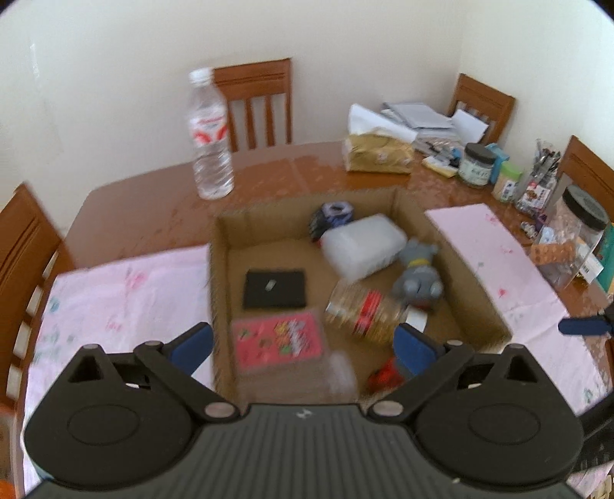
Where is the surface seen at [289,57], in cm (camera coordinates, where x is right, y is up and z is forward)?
(-5.8, 82.8, 96.5)

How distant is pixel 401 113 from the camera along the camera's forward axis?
43.23 inches

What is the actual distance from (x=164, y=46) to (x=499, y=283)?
1263mm

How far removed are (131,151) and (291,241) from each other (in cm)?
108.8

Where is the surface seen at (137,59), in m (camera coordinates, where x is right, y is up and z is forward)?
(-0.654, 0.781, 0.775)

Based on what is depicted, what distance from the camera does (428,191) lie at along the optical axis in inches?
19.05

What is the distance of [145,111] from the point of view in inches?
36.99

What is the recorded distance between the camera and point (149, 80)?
0.855 meters

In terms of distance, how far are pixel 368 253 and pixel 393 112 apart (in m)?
1.118

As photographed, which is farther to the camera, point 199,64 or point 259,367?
point 199,64

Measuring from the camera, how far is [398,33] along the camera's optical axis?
3.135ft

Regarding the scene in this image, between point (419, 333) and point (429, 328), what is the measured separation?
0.184m

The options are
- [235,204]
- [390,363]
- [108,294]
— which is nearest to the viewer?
[390,363]

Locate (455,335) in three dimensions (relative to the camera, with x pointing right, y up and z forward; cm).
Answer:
(16.2, -8.3, 26.6)

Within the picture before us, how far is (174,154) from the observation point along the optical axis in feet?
3.660

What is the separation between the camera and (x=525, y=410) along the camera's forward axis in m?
0.047

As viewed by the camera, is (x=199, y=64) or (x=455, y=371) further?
(x=199, y=64)

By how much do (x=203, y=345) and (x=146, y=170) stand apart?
1.275 m

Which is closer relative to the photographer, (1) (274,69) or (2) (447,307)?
(2) (447,307)

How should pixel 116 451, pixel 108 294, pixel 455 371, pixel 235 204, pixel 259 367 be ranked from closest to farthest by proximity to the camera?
pixel 116 451, pixel 455 371, pixel 259 367, pixel 108 294, pixel 235 204

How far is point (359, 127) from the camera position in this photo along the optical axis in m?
0.488

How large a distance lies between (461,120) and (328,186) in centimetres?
110.9

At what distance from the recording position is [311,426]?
0.177ft
